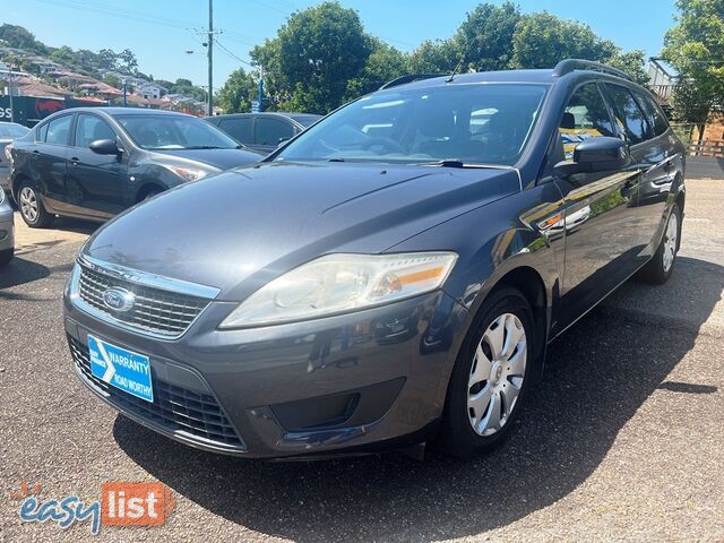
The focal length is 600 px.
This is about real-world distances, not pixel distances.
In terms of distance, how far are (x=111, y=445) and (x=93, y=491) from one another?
330 millimetres

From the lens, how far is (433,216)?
2.23 m

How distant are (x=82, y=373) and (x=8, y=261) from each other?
343cm

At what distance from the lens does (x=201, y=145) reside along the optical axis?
705cm

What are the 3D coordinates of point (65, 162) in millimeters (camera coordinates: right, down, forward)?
(-3604, -1325, 7332)

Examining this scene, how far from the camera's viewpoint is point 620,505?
218 cm

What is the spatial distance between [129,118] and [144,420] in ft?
18.6

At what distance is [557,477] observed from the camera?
234 cm

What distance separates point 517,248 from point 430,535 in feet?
3.63

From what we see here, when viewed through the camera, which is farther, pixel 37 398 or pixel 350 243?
pixel 37 398

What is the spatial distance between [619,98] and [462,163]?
190 centimetres

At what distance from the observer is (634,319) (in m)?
4.21

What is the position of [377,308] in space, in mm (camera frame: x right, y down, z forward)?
(48, 117, 1916)

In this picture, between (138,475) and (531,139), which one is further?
(531,139)

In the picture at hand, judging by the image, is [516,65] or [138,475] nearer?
[138,475]

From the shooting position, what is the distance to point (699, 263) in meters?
5.95

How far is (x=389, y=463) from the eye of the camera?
2438 mm

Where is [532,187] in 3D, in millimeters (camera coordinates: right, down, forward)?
(744, -368, 2639)

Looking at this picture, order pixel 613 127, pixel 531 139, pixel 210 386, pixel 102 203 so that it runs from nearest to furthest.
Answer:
pixel 210 386 → pixel 531 139 → pixel 613 127 → pixel 102 203

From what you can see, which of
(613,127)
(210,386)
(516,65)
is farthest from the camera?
(516,65)

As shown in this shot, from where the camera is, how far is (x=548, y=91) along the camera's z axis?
10.4ft

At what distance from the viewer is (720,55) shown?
71.4 ft

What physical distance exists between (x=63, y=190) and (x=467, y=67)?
116ft
